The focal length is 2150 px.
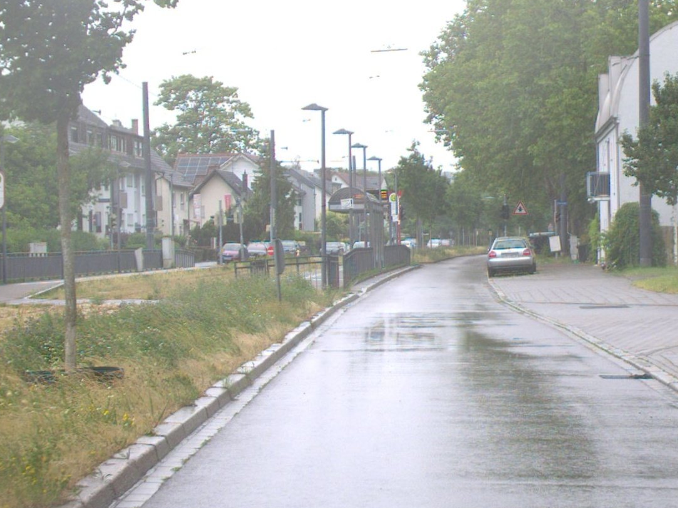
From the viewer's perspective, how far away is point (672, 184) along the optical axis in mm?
71614

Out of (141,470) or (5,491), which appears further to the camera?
(141,470)

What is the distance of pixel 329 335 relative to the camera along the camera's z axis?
3128 cm

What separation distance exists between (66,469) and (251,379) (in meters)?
7.93

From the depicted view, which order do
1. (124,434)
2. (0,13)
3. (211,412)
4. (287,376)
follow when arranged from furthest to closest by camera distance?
(287,376) → (0,13) → (211,412) → (124,434)

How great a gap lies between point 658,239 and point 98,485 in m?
64.5

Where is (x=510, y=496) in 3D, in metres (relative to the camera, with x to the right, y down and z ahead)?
(0.97, 1.37, 12.12)

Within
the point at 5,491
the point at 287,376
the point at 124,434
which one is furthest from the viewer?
the point at 287,376

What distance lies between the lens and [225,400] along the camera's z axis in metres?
17.9

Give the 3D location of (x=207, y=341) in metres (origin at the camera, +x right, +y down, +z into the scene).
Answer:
(-1.49, 0.98, 24.40)

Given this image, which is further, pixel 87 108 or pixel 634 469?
pixel 87 108

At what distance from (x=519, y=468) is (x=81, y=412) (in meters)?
3.09

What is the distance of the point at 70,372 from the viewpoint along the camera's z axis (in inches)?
689

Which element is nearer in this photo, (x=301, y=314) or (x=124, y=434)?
(x=124, y=434)

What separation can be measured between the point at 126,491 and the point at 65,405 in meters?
3.10

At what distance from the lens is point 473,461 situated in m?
14.3

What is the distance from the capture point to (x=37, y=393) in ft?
51.5

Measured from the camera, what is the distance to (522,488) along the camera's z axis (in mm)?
12718

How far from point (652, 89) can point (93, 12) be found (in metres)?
63.1

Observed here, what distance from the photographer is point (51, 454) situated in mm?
11303

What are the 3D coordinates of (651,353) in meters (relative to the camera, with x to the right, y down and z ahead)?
(3.76, 1.20, 25.74)

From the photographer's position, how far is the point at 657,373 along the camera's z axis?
74.0 ft

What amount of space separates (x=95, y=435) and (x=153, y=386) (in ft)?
10.8
